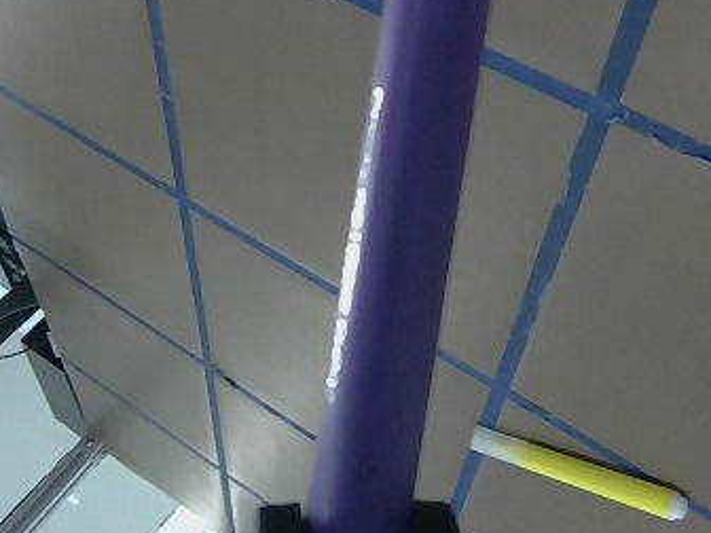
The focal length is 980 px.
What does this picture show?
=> A thick purple cylindrical object is held up close to the camera above a brownish-grey surface marked with a grid of blue tape, with a yellow marker lying at the lower right.
how far away is the purple pen at column 409, row 187 from the camera in this shot
Use meters. Just the number.
=> 0.143
How long would a straight line from the spot at pixel column 707, row 144 to the purple pen at column 409, row 187 be? Use meters. Just the number.
=> 0.262
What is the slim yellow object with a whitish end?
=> A marker pen
How distant is the spot at pixel column 269, row 292 from the spot at pixel column 47, row 244? Use meters. Just the number.
=> 0.298
Of the spot at pixel column 621, row 191 and the spot at pixel column 305, row 240, which is a longer way from the camera?
=> spot at pixel column 305, row 240
